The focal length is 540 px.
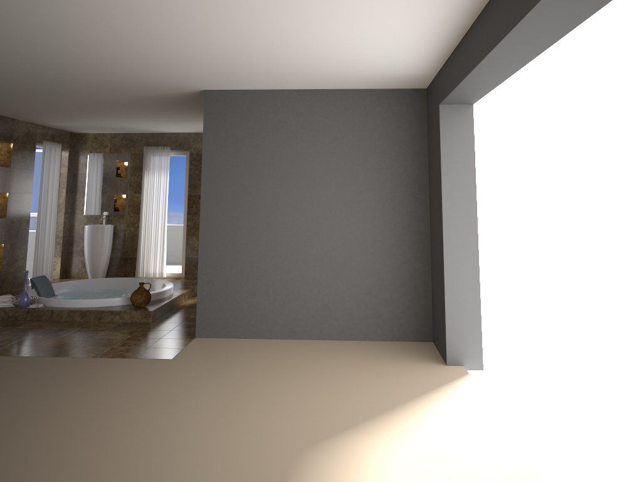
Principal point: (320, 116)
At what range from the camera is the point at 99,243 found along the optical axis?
29.4ft

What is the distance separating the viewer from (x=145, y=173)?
31.2 feet

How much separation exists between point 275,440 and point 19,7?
2958 mm

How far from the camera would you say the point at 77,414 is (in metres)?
3.46

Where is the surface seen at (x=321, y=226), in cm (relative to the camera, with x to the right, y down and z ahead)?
(0, 111, 546)

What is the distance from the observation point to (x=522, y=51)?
308 cm

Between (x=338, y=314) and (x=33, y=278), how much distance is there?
14.0 feet

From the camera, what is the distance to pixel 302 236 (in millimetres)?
5459

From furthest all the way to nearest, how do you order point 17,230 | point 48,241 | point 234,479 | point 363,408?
1. point 48,241
2. point 17,230
3. point 363,408
4. point 234,479

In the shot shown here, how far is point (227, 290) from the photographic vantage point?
541cm

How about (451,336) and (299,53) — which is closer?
(299,53)

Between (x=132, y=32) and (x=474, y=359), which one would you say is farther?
(x=474, y=359)

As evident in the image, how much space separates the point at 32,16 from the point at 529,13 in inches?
116

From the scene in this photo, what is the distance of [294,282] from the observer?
539cm

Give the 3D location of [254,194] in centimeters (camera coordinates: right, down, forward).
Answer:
(-68, 80, 554)

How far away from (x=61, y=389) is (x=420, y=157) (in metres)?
3.65

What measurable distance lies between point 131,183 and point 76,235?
128cm

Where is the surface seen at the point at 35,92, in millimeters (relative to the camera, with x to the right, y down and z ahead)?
(-3123, -259, 5925)

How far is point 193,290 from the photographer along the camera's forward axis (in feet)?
25.0

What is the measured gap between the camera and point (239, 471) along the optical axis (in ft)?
9.05

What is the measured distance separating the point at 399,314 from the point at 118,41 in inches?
142

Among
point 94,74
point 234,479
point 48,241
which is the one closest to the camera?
point 234,479

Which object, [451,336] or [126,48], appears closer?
[126,48]
